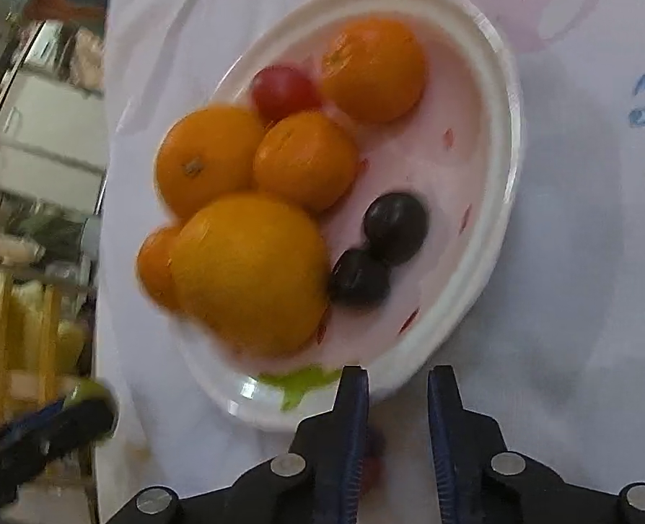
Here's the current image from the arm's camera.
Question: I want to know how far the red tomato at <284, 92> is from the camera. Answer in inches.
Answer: 7.8

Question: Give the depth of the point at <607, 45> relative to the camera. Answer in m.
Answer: 0.106

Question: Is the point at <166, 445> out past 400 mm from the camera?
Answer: No.

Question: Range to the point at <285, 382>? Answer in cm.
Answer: 16.5

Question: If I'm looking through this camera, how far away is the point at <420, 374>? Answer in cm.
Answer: 13.6

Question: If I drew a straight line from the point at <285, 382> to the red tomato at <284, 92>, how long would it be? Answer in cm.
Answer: 12.9

